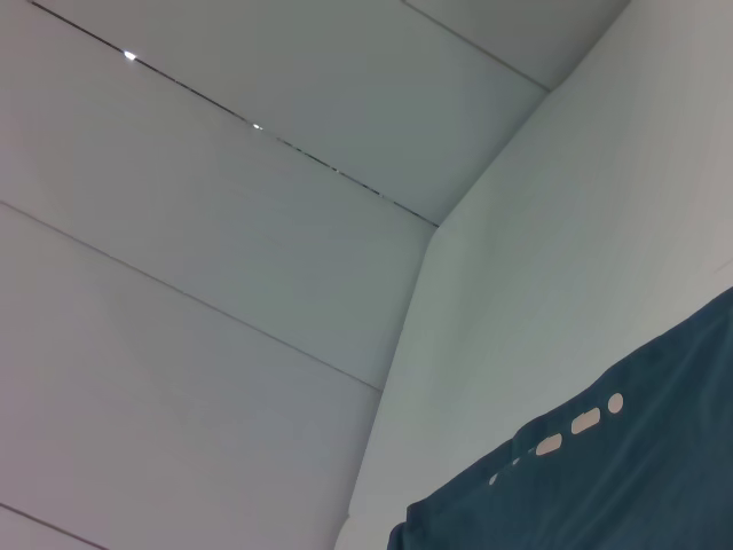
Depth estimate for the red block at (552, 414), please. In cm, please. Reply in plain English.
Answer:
I can't spot any red block.
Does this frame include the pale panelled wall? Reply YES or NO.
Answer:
YES
